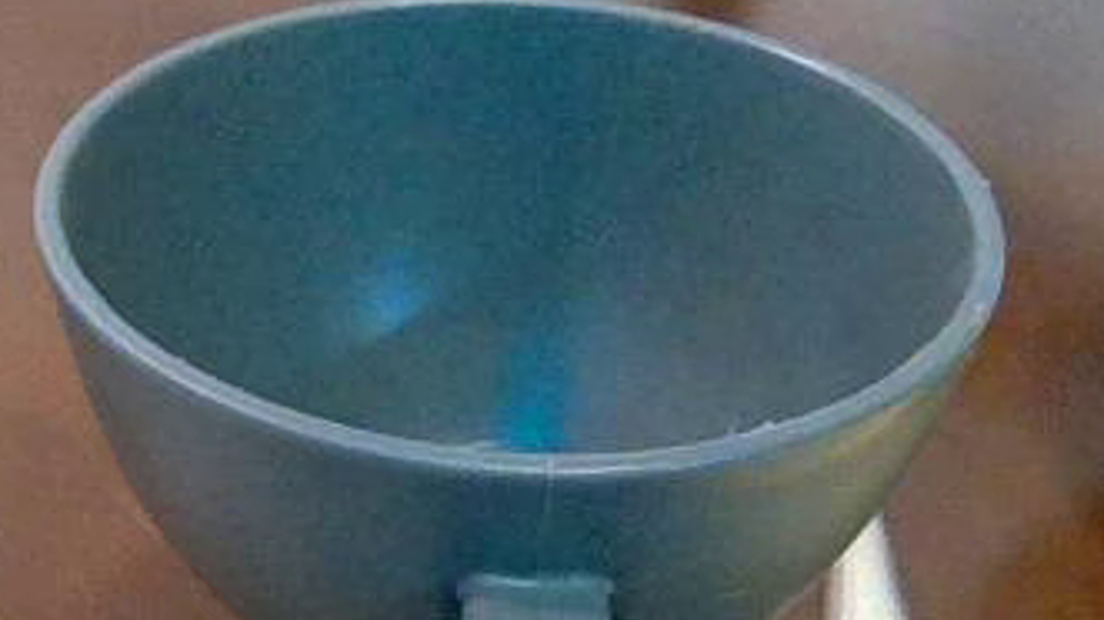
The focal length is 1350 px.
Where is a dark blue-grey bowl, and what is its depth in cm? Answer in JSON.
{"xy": [448, 288], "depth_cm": 18.3}
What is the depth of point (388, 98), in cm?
16.8
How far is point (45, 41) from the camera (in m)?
0.443
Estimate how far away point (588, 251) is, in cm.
17.9
